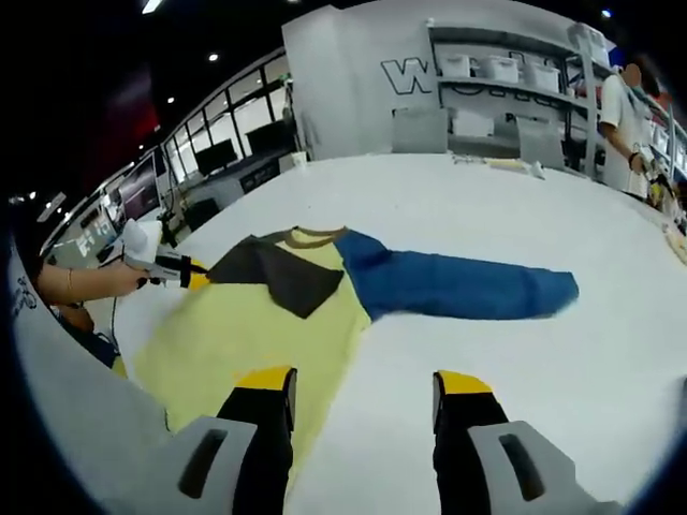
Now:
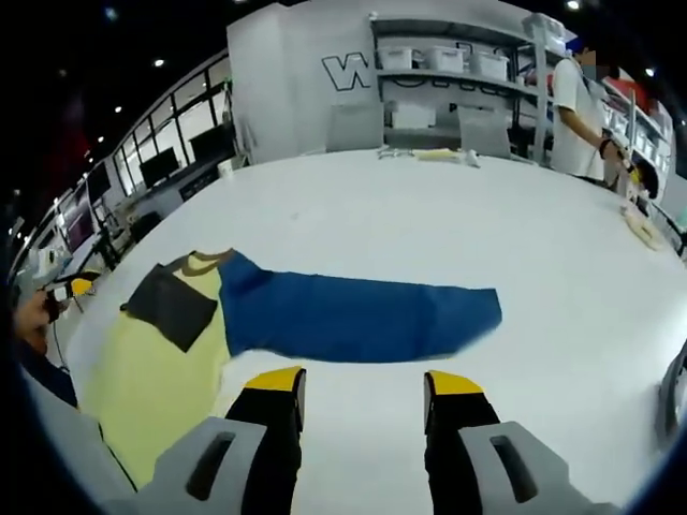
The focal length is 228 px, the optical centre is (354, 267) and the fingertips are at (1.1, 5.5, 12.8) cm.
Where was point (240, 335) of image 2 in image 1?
[376, 302]
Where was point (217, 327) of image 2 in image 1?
[346, 296]
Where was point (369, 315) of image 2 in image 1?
[489, 286]
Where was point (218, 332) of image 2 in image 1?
[349, 299]
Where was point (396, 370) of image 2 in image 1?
[517, 327]
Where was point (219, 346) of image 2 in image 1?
[356, 312]
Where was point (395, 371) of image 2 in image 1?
[517, 328]
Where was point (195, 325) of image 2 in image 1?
[318, 293]
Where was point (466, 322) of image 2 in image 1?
[556, 294]
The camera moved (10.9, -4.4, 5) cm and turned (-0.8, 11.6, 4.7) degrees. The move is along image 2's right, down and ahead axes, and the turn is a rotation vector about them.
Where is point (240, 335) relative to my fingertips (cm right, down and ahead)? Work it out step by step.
In image 1: (376, 302)
Lens distortion: too large to triangulate
Estimated depth ≈ 23.5 cm
Right of the camera ≈ -13.4 cm
Down from the camera ≈ 7.9 cm
Offset = (right, down, depth) − fingertips = (-13.4, 7.9, 23.5) − (1.1, 5.5, 12.8) = (-14.5, 2.4, 10.7) cm
If I closed now, would that point be between the fingertips? no
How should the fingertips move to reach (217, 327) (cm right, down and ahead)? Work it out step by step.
In image 1: (346, 296)
Lens distortion: too large to triangulate
Estimated depth ≈ 24.6 cm
Right of the camera ≈ -17.7 cm
Down from the camera ≈ 7.7 cm
Offset = (right, down, depth) − fingertips = (-17.7, 7.7, 24.6) − (1.1, 5.5, 12.8) = (-18.8, 2.2, 11.8) cm
If I closed now, would that point be between the fingertips? no
